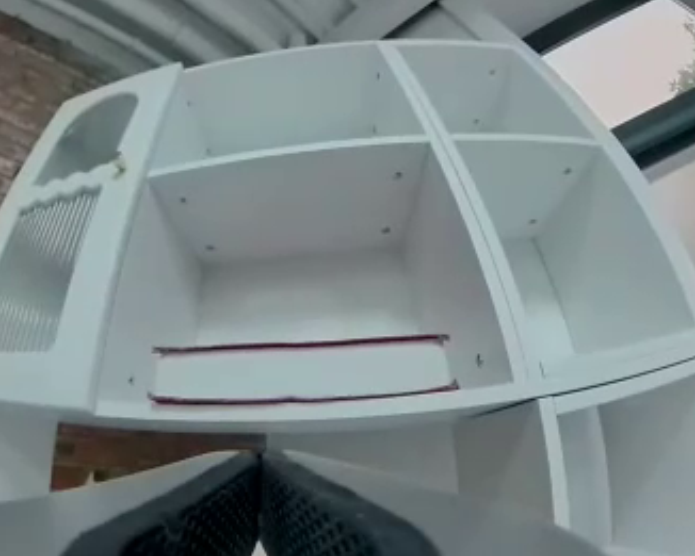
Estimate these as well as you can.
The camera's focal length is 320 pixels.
1. What's the z-distance of point x=50, y=292 from the camera, in centimeters?
29.4 cm.
2. What's the z-distance of point x=126, y=292 from the camera, in centimeters?
32.1 cm.
3. What's the z-distance of point x=340, y=60 from the camera, in centimeters?
59.5 cm.
4. What's the z-distance of point x=190, y=52 from the camera, in centimeters?
97.4 cm.
